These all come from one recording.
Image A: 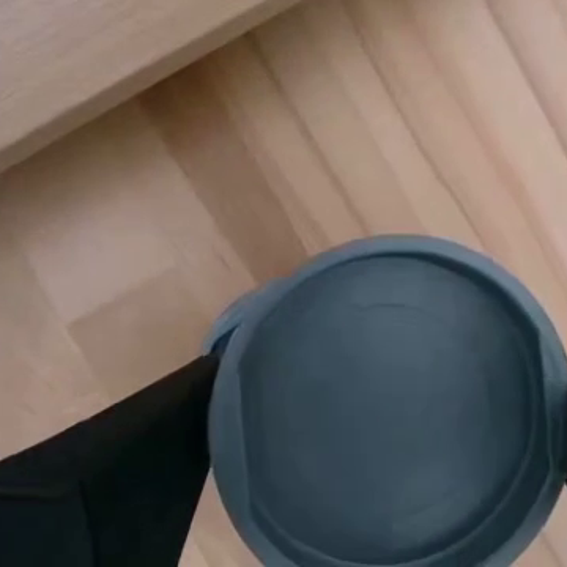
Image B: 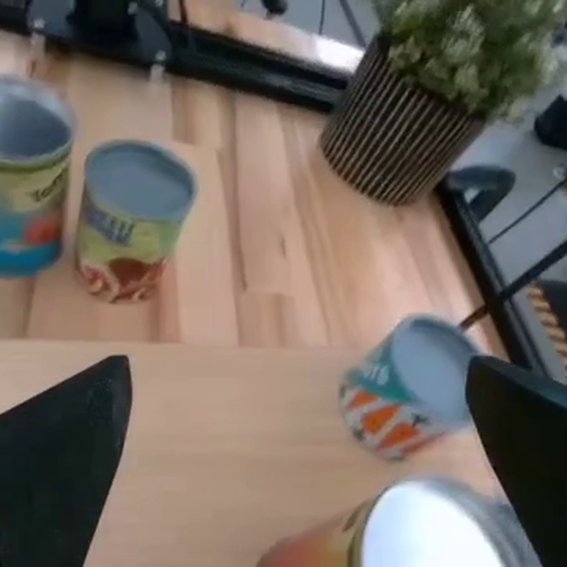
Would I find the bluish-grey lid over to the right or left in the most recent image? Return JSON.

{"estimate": "left"}

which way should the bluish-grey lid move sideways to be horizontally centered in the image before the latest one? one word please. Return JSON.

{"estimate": "left"}

